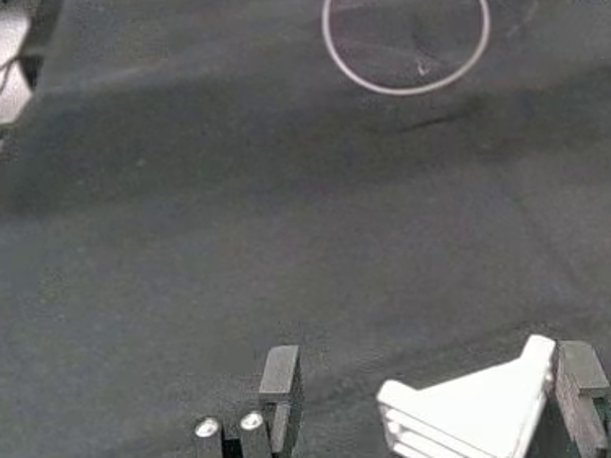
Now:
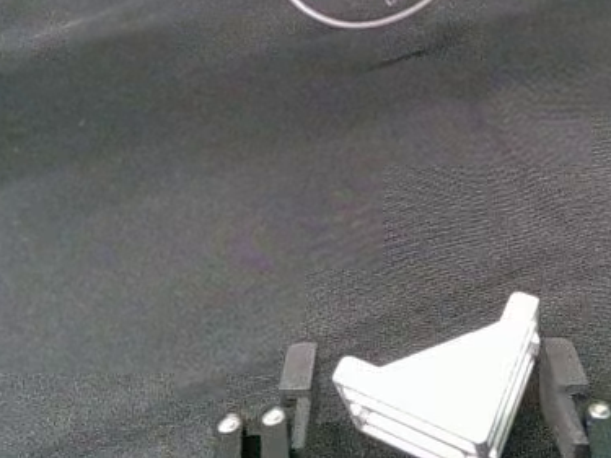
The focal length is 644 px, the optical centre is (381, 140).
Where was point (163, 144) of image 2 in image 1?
[215, 186]
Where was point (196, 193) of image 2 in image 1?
[245, 232]
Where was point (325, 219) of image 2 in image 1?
[361, 263]
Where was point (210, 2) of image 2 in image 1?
[258, 59]
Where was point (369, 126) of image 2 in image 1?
[401, 182]
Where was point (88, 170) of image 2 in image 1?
[147, 205]
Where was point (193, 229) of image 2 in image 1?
[242, 264]
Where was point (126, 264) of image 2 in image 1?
[182, 292]
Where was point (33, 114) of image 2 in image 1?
[95, 151]
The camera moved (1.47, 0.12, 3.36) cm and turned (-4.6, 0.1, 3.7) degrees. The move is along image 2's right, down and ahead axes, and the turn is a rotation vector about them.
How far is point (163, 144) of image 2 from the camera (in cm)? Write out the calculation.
Match in image 1: (215, 186)
Lens distortion: small
Without the rotation = (215, 186) rotated by (4.6, -0.1, -3.7) degrees = (216, 145)
Disparity in x = 216 − 163 = 53 px
Pixels from centre = 216 − 381 = -165 px
Depth = (focal length × move right − pixels from centre × move ahead) ÷ disparity = (644 × 1.47 − (-165) × 3.36) ÷ 53 = (946.68 − (-554.4)) ÷ 53 = 1501.08 ÷ 53 = 28.3 cm
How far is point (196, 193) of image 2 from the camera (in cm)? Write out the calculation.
Match in image 1: (245, 232)
Lens distortion: small
Without the rotation = (245, 232) rotated by (4.6, -0.1, -3.7) degrees = (250, 188)
Disparity in x = 250 − 196 = 54 px
Pixels from centre = 250 − 381 = -131 px
Depth = (focal length × move right − pixels from centre × move ahead) ÷ disparity = (644 × 1.47 − (-131) × 3.36) ÷ 54 = (946.68 − (-440.16)) ÷ 54 = 1386.84 ÷ 54 = 25.7 cm
